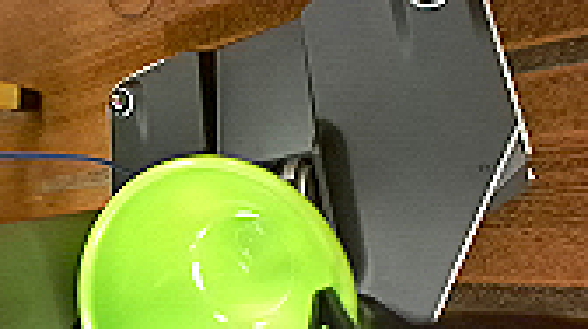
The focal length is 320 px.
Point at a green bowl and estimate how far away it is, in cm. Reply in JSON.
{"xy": [211, 250], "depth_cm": 16.1}
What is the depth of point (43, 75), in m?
1.046
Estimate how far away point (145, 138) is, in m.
0.570
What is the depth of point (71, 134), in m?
1.060
